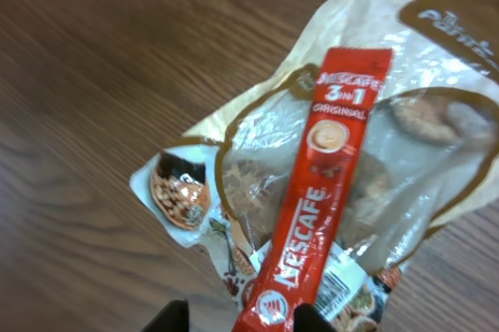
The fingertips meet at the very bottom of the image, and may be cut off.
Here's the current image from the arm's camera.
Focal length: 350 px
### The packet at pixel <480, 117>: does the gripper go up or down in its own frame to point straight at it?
up

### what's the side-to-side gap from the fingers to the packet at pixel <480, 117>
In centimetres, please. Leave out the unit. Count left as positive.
-11.2

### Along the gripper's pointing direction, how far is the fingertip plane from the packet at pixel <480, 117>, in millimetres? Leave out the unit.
93

